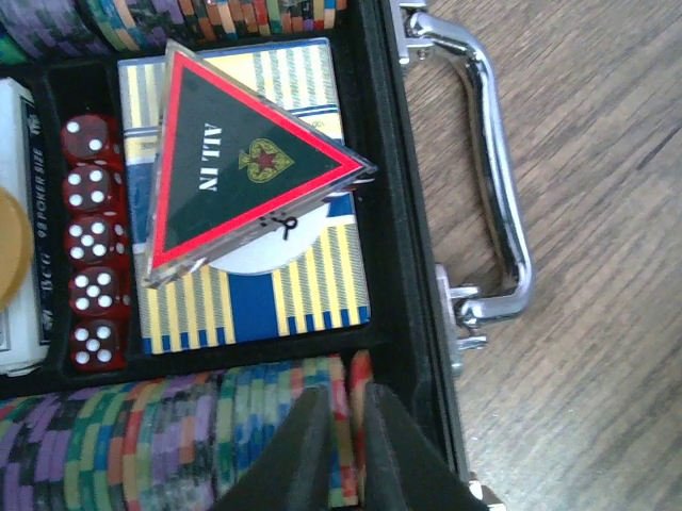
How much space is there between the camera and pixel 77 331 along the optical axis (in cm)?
12.5

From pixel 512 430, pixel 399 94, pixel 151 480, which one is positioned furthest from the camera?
pixel 512 430

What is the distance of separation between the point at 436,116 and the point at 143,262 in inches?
4.49

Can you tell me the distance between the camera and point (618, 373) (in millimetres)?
147

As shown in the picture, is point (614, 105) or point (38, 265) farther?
point (614, 105)

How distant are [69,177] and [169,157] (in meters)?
0.045

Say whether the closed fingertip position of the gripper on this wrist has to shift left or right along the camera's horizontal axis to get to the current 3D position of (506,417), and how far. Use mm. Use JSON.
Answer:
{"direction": "right", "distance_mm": 56}

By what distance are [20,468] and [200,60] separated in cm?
11.3

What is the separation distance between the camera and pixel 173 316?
119 mm

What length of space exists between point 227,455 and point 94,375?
0.175ft

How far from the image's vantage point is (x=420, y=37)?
13.4 centimetres

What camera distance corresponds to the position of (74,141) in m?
0.133

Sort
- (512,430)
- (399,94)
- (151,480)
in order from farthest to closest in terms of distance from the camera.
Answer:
1. (512,430)
2. (399,94)
3. (151,480)

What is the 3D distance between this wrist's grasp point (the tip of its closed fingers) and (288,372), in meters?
0.023

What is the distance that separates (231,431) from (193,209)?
0.187 ft

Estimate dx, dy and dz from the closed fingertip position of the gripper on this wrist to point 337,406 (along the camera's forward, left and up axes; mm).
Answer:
(6, 3, -1)

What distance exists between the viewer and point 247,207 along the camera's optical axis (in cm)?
11.0

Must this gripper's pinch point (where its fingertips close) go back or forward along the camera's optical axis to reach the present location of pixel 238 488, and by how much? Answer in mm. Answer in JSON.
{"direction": "back", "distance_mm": 41}

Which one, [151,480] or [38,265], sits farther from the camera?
[38,265]

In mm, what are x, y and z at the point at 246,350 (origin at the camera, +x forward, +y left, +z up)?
(121, 29, -27)

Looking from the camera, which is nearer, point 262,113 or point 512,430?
point 262,113

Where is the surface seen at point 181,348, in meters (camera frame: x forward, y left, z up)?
(0.118, 0.046, -0.025)

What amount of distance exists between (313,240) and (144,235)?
0.162 feet

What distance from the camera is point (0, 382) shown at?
120 mm

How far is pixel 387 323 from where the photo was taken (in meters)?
0.121

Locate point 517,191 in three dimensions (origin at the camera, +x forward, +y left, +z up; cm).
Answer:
(14.8, -6.1, 2.4)

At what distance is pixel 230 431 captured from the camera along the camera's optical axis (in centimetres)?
10.0
